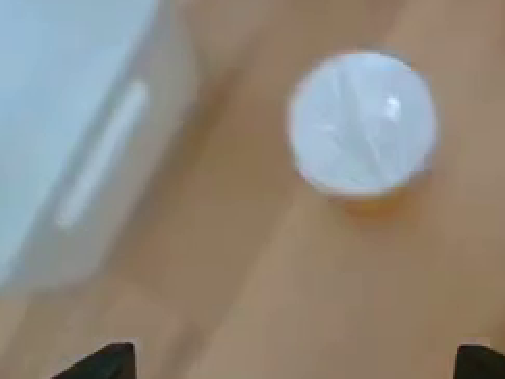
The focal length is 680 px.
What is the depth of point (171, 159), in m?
0.286
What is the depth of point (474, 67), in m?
0.262
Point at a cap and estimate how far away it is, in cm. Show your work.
Pixel: (362, 123)
Edge pixels: (287, 124), (437, 124)
Span in the image = 437 - 287 = 150 px
Actual span ≈ 4.5 cm
Depth = focal length · actual span / span in the image = 680 · 4.5 / 150 = 20.4 cm
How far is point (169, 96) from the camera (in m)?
0.253
